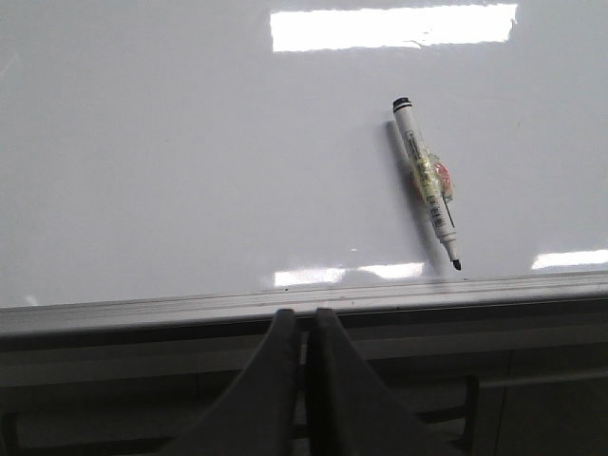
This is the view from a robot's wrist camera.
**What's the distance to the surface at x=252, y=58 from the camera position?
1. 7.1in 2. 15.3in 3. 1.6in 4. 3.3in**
2. 15.3in

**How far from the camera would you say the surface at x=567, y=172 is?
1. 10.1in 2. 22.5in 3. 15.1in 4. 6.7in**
3. 15.1in

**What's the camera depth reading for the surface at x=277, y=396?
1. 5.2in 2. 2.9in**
2. 2.9in

